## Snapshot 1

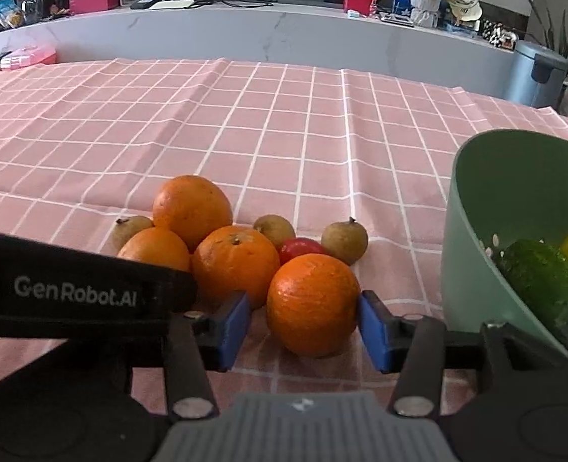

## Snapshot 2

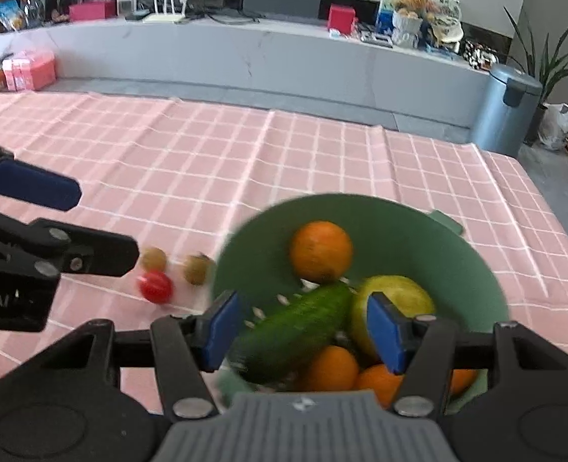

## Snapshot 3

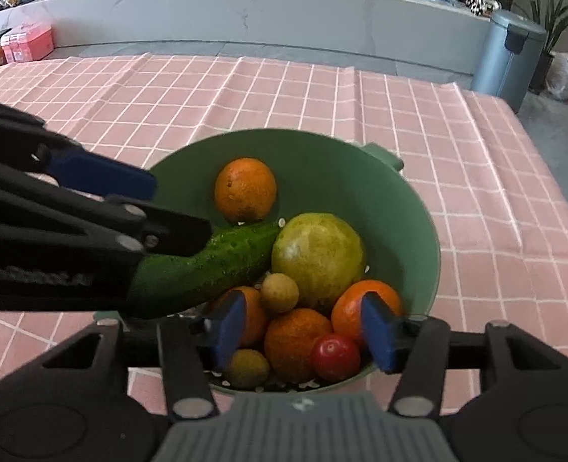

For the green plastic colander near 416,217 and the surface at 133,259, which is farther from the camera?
I'd go with the green plastic colander near 416,217.
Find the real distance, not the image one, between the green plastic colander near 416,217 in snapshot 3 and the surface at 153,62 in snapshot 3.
About 50.7 cm apart.
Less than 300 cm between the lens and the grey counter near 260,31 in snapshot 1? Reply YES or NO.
YES
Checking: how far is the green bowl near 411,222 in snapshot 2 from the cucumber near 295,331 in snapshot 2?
Best guess: 14.0 cm.
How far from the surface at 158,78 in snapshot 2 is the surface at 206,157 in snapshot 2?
About 150.1 cm.
